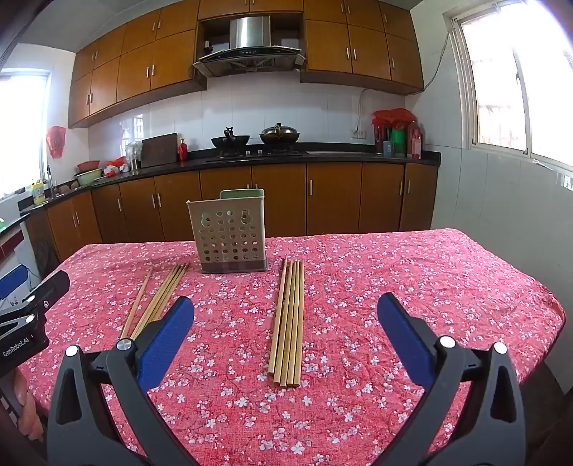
Find the true width of the perforated grey holder. Give it in cm. Answer: about 12.8 cm
What depth would a depth sensor at the camera report for the perforated grey holder (cm)? Answer: about 37.3 cm
